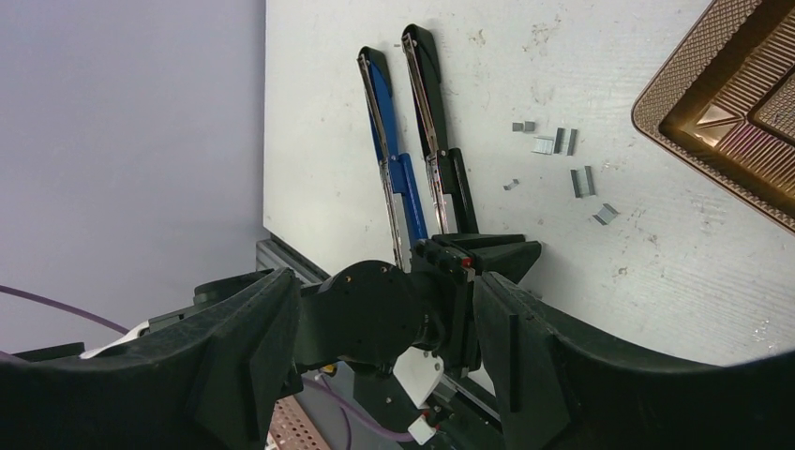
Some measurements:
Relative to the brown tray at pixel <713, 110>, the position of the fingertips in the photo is lower.
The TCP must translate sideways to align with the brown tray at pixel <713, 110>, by 20.3 centimeters to the right.
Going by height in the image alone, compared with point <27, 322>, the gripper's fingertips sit higher.
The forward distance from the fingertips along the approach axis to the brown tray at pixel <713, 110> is 13.4 centimeters.
